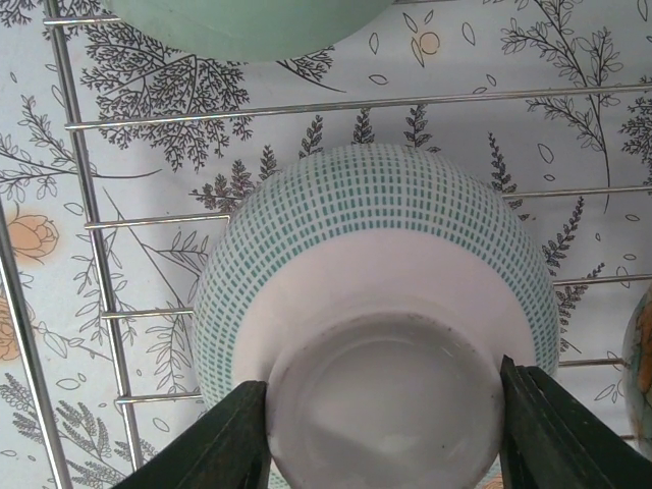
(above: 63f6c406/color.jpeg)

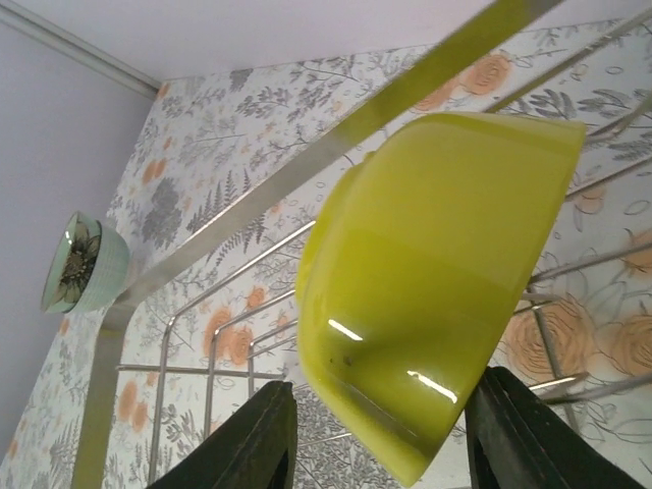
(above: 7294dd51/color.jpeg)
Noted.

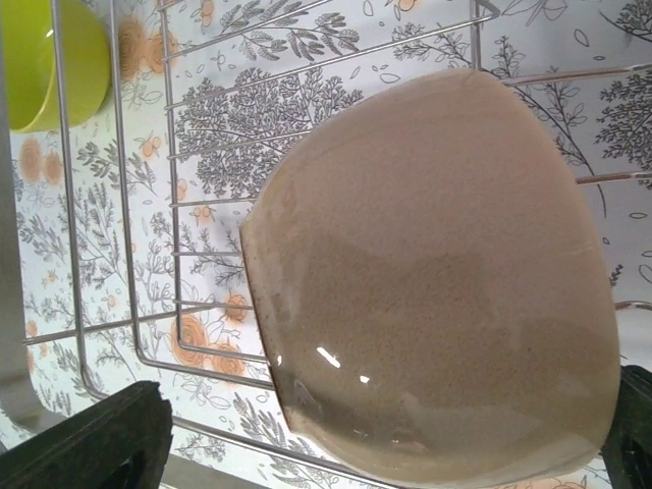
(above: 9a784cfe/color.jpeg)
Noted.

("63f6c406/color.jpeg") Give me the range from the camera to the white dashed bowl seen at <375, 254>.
Its depth is about 9.6 cm.
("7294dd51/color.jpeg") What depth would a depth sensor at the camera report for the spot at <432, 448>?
Somewhere near 8.5 cm.
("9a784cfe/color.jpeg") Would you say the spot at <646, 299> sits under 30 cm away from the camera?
Yes
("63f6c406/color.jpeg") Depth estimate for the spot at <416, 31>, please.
Around 15.1 cm.
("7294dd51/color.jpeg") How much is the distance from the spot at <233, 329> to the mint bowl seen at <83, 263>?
Approximately 22.5 cm.
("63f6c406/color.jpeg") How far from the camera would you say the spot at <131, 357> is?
18.0 cm or so.
